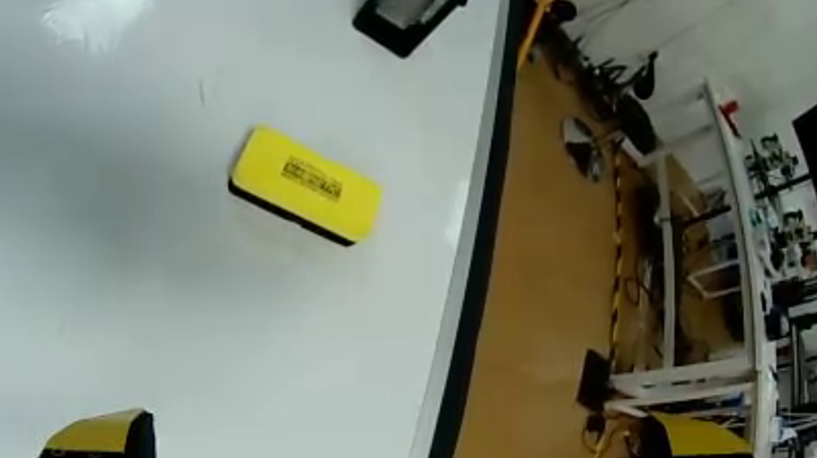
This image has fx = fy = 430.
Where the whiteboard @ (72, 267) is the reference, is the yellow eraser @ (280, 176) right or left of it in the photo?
right
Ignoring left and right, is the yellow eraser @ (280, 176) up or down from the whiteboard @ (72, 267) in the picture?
up
